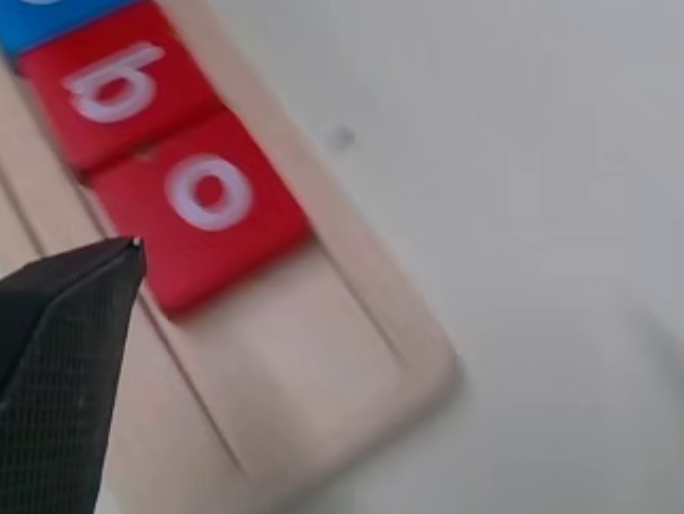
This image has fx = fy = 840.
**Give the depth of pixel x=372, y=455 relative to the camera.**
134 millimeters

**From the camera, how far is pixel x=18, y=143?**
148 millimeters

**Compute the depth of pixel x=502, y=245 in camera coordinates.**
148 millimeters

